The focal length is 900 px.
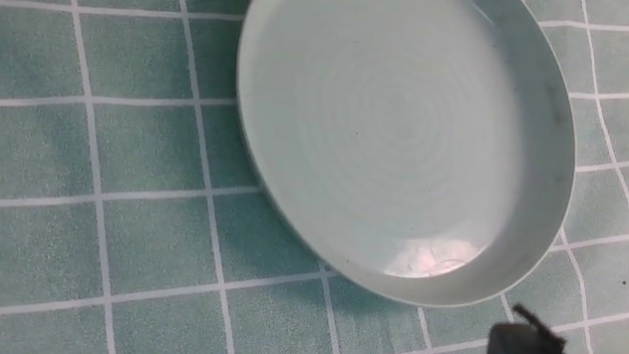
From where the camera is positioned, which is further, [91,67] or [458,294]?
[458,294]

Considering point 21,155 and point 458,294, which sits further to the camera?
point 458,294

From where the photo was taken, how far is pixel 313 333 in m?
0.38

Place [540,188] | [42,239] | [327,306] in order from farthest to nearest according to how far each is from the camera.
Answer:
1. [540,188]
2. [327,306]
3. [42,239]

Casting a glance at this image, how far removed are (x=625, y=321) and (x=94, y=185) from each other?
29.6cm

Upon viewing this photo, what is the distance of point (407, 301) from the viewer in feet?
1.31

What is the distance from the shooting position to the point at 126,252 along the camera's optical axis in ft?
1.13

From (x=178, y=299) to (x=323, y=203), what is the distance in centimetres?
8.0

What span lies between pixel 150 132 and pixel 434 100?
0.15 meters

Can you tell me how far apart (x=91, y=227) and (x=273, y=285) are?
0.08m

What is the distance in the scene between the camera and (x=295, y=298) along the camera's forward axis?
1.251ft

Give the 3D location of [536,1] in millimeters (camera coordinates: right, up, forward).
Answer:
(125, 99, 512)

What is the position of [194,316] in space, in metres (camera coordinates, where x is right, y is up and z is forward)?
(-0.047, -0.055, 0.355)

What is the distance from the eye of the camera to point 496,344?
0.11 meters

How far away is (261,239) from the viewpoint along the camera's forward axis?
0.38m

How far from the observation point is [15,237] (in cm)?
32.6

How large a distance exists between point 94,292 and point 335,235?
11.0cm

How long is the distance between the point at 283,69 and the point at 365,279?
99 mm

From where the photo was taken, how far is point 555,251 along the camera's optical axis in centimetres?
47.2

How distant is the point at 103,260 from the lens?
0.34m

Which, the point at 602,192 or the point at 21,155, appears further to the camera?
the point at 602,192

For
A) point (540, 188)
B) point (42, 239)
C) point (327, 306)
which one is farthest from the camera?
point (540, 188)

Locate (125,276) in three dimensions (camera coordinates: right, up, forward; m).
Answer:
(-0.073, -0.038, 0.344)
